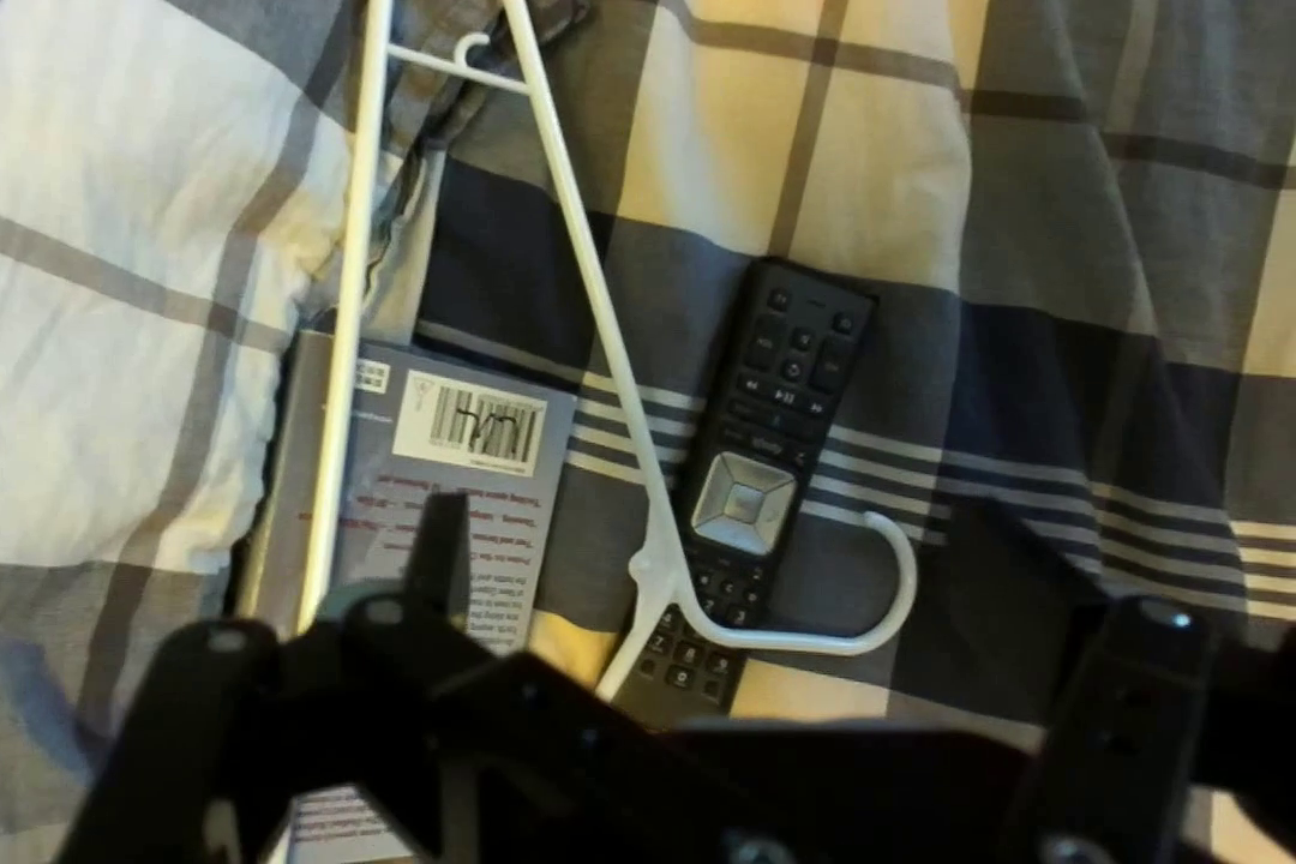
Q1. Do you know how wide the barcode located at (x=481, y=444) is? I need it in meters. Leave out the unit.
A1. 0.021

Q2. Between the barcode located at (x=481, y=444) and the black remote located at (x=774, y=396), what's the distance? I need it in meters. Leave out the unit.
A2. 0.113

